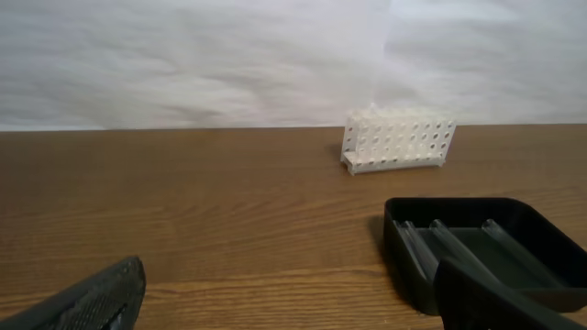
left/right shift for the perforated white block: right 0.164 meters
